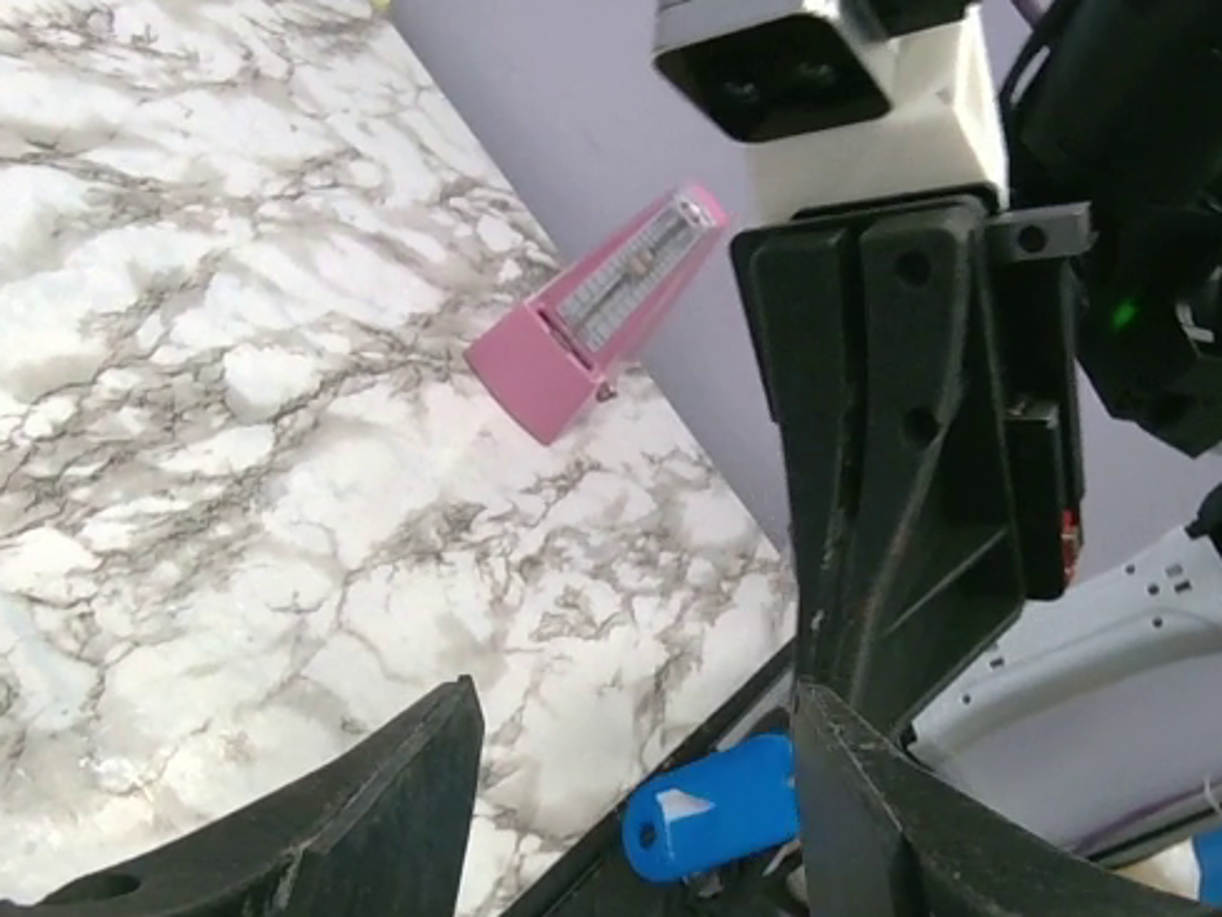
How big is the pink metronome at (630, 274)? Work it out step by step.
Real size ≈ 21.0 cm
Opposite edges: (502, 403), (710, 195)
Apparent size = √((710 - 502)² + (403 - 195)²) = 294 px
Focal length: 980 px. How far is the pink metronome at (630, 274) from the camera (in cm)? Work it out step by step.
Distance from the camera = focal length × real size / apparent size = 980 × 21.0 / 294 = 70.0 cm
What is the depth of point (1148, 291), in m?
0.297
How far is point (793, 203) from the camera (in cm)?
23.1
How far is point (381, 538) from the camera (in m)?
0.581
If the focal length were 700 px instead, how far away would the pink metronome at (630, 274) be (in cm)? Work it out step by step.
Distance from the camera = focal length × real size / apparent size = 700 × 21.0 / 294 = 50.0 cm
